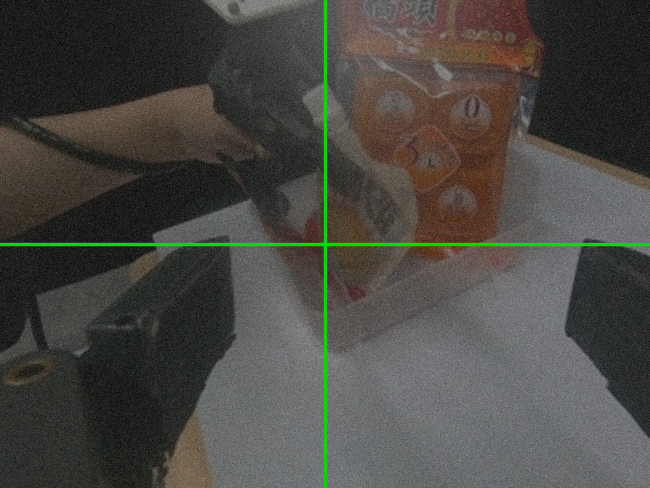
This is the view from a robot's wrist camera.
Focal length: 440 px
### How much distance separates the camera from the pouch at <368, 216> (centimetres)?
28.2

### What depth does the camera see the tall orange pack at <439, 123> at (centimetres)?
39.0

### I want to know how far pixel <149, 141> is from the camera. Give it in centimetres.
38.1

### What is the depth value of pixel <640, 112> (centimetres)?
132.7

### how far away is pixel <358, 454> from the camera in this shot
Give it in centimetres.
28.8

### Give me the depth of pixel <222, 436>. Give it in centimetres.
32.2

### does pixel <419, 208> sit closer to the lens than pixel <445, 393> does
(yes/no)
No

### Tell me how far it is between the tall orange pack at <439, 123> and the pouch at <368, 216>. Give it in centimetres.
16.0

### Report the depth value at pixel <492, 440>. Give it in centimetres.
27.6

